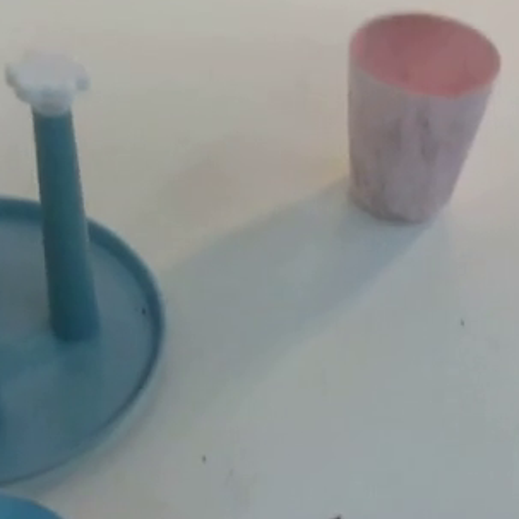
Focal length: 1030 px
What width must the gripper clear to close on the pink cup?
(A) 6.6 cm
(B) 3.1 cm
A

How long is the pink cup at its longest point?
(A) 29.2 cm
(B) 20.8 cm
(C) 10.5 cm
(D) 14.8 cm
C

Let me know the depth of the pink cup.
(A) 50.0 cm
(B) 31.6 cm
A

